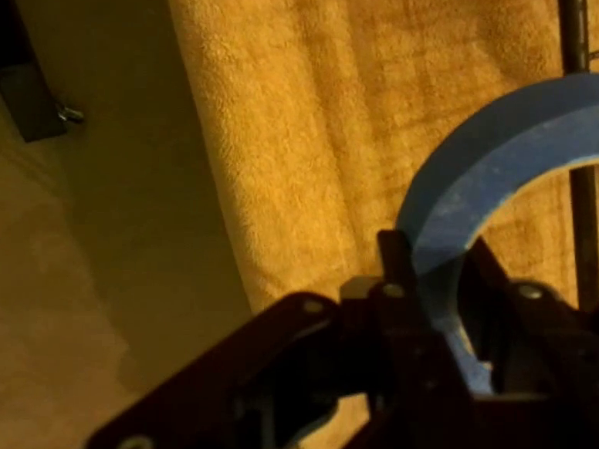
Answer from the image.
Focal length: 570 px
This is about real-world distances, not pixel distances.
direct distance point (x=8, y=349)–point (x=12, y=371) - 0.06 m
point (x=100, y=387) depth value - 1.42 m
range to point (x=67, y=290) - 1.30 m
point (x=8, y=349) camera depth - 1.33 m
